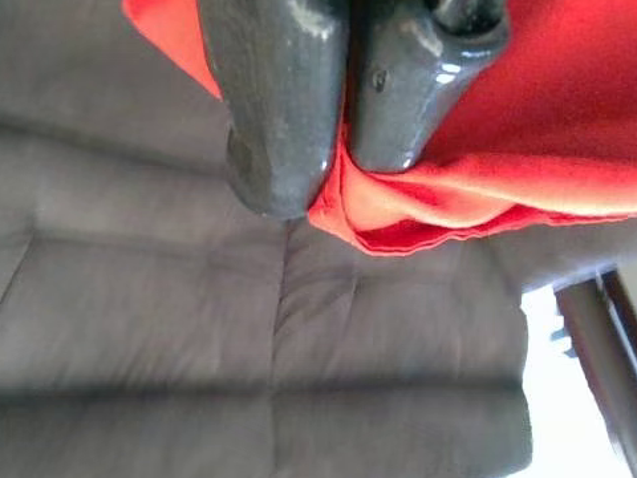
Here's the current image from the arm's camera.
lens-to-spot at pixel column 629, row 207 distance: 83mm.
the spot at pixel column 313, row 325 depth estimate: 907mm.
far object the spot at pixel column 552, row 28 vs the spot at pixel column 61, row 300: The spot at pixel column 61, row 300.
